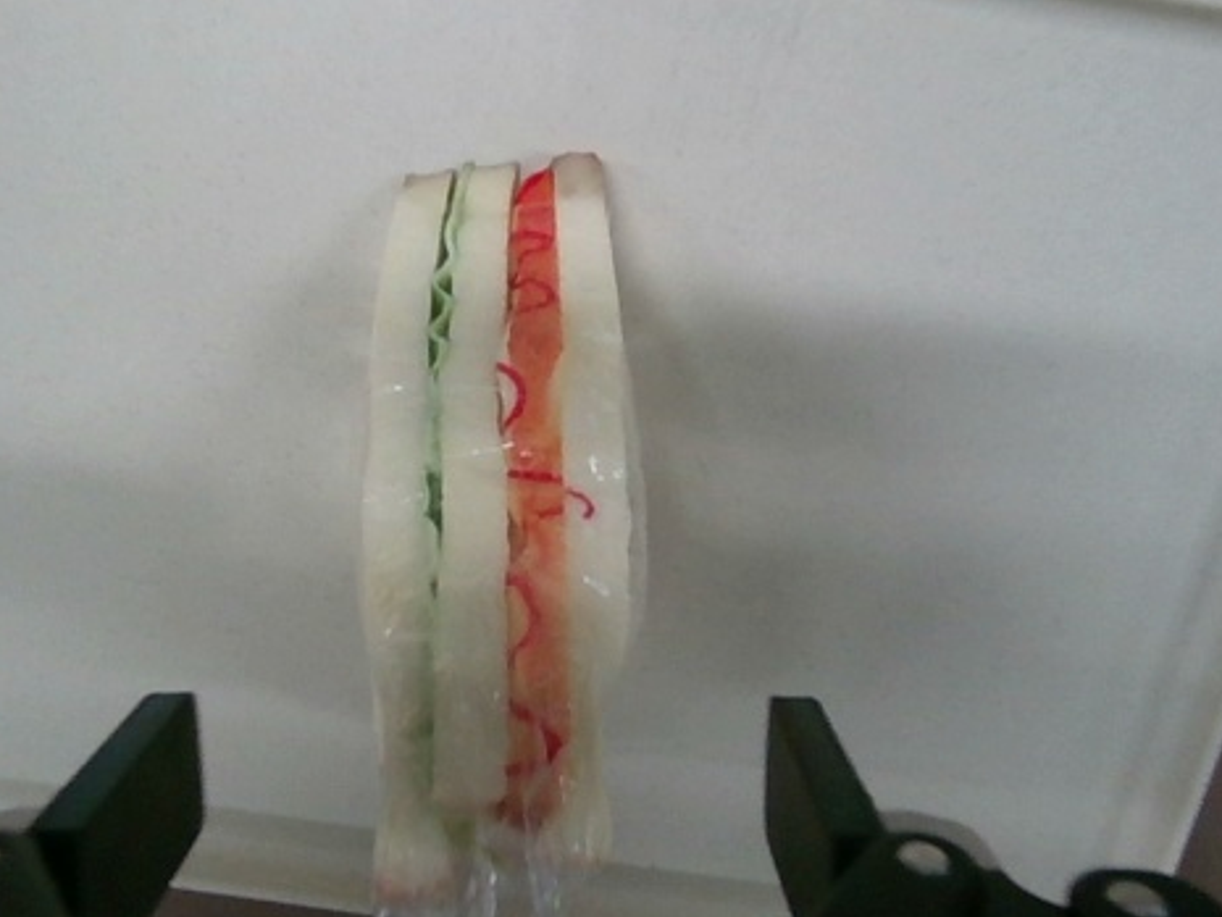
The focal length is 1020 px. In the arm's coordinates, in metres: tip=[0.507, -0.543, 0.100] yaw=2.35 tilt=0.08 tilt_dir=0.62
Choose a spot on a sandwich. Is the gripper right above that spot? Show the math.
Sandwich: at (500, 532)
Going straight down, the gripper lands at: (500, 651)
Gap right in the image ≈ 0.000 m
Gap up in the image ≈ 0.021 m
Image right, in the arm's axes = (cos(yaw), sin(yaw)) = (cos(2.35), sin(2.35)) = (-0.703, 0.711)
Image up, in the arm's axes = (-sin(yaw), cos(yaw)) = (-0.711, -0.703)
Move = gap right × image right + gap up × image up = 0.000 × (-0.703, 0.711) + 0.021 × (-0.711, -0.703) = (-0.015, -0.015) m
New position = tip + move = (0.507, -0.543) + (-0.015, -0.015) = (0.492, -0.558) m
Distance to move = √((-0.015)² + (-0.015)²) = 0.021 m
Lined up (within 0.02 m)? 0.021 ≥ 0.02, so no
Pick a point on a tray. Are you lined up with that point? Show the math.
Tray: at (61, 271)
Going straight down, the gripper lands at: (500, 651)
Gap right in the image ≈ -0.109 m
Gap up in the image ≈ 0.061 m
Image right, in the arm's axes = (cos(yaw), sin(yaw)) = (cos(2.35), sin(2.35)) = (-0.703, 0.711)
Image up, in the arm's axes = (-sin(yaw), cos(yaw)) = (-0.711, -0.703)
Move = gap right × image right + gap up × image up = -0.109 × (-0.703, 0.711) + 0.061 × (-0.711, -0.703) = (0.033, -0.120) m
New position = tip + move = (0.507, -0.543) + (0.033, -0.120) = (0.540, -0.663) m
Distance to move = √(0.033² + (-0.120)²) = 0.124 m
Lined up (within 0.02 m)? 0.124 ≥ 0.02, so no
